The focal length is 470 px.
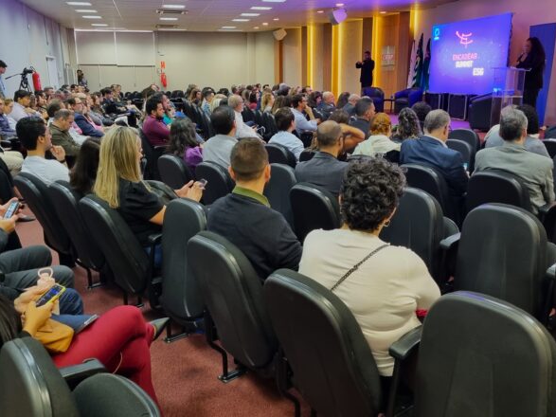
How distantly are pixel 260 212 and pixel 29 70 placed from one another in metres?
10.8

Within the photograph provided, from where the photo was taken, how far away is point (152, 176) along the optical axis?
20.6ft

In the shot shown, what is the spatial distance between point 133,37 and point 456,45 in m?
15.1

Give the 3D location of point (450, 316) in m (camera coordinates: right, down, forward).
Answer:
(0.43, 0.27, 1.17)

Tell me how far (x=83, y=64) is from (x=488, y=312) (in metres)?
23.6

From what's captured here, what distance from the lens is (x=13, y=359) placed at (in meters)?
0.95

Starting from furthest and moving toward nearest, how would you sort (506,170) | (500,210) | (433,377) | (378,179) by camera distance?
1. (506,170)
2. (500,210)
3. (378,179)
4. (433,377)

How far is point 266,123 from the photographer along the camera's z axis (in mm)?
8224

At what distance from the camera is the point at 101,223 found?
2.43 metres

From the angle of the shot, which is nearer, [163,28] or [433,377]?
[433,377]

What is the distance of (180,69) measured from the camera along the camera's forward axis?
2252 centimetres

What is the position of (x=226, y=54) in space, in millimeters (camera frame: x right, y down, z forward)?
(-2463, -7423, 22755)

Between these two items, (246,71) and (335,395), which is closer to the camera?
(335,395)

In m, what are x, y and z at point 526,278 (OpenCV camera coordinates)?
(1.08, 0.30, 2.02)

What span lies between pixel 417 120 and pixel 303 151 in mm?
1114

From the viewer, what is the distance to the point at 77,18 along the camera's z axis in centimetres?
1643

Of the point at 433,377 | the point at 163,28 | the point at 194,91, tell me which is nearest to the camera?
the point at 433,377

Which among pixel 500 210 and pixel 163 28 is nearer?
pixel 500 210

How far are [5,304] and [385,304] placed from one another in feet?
4.00

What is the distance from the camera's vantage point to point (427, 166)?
3427 millimetres

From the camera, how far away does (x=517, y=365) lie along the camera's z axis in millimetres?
1069

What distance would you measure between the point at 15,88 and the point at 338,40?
36.9ft

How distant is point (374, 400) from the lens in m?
1.43
